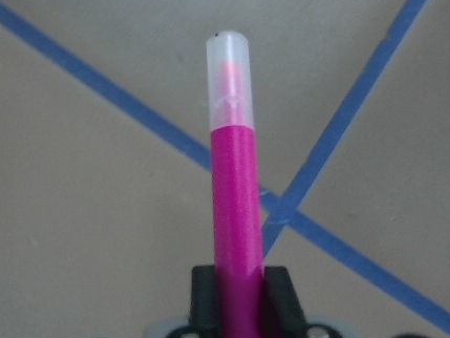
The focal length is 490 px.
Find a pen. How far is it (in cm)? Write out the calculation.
Position in the image: (237, 237)
Opposite edges: (213, 204), (258, 202)
Span in the image = sqrt((258 - 213)^2 + (204 - 202)^2) = 45 px
Actual span: about 1.5 cm
Distance from the camera = focal length * actual span / span in the image = 490 * 1.5 / 45 = 16.3 cm
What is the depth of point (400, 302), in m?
0.25
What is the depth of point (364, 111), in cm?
27.0
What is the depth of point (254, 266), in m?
0.15
